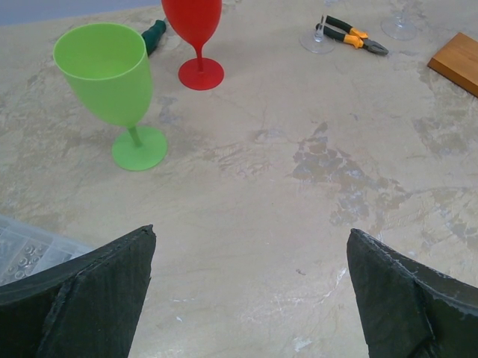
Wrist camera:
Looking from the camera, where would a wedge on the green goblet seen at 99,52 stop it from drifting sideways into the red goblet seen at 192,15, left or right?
Right
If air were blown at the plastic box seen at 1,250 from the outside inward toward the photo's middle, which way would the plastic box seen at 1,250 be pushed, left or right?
Right
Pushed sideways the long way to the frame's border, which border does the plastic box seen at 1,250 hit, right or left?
Right
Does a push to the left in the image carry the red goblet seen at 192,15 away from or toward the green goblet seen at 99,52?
Toward
